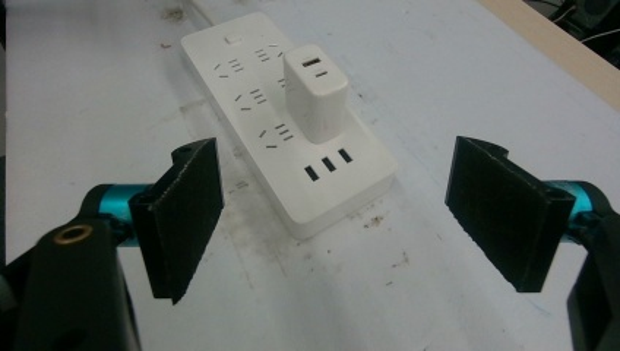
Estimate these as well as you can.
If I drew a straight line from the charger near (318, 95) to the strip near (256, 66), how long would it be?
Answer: The actual distance between the charger near (318, 95) and the strip near (256, 66) is close to 0.103 m.
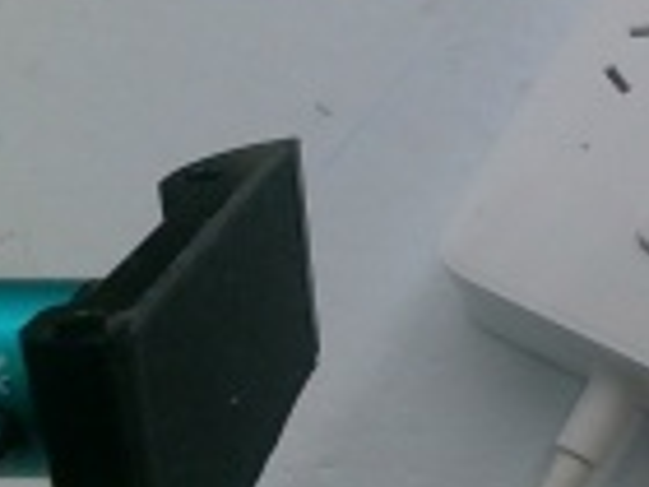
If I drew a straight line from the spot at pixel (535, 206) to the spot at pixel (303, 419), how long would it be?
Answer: The actual distance between the spot at pixel (535, 206) and the spot at pixel (303, 419) is close to 0.071 m.
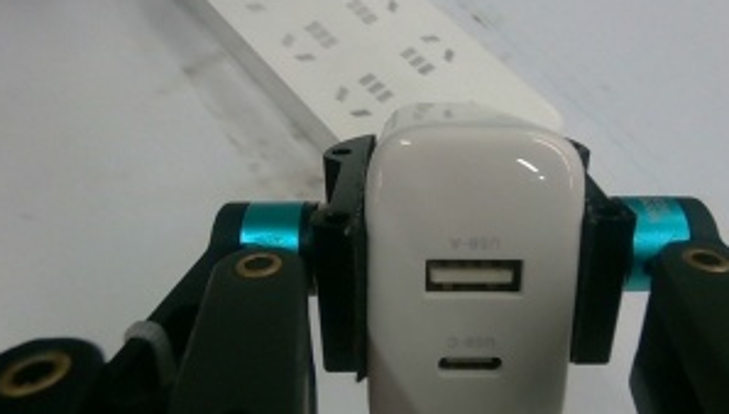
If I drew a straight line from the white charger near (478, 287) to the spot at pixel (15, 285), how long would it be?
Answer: The actual distance between the white charger near (478, 287) and the spot at pixel (15, 285) is close to 0.225 m.
